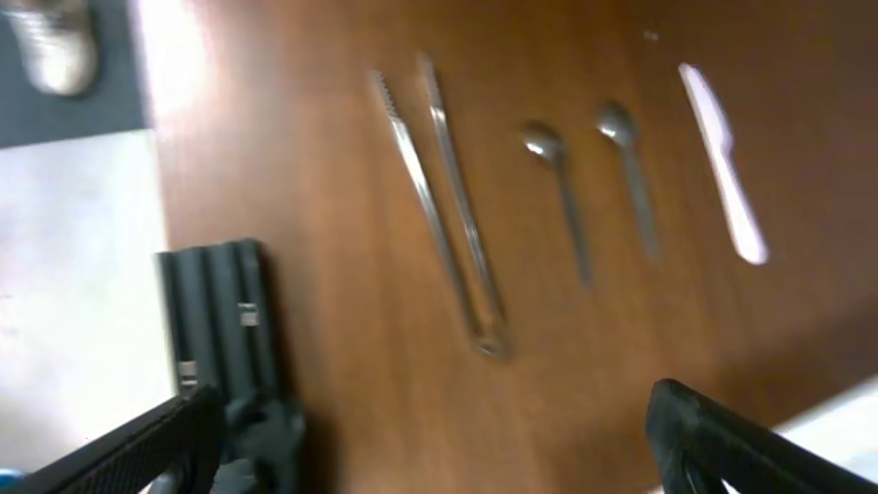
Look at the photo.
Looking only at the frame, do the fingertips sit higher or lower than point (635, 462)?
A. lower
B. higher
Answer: B
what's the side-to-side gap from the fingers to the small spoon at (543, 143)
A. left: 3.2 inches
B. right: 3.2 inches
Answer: B
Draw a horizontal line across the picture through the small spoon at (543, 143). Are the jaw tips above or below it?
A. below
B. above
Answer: A
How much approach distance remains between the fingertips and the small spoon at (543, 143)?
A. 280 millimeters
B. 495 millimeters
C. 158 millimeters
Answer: A
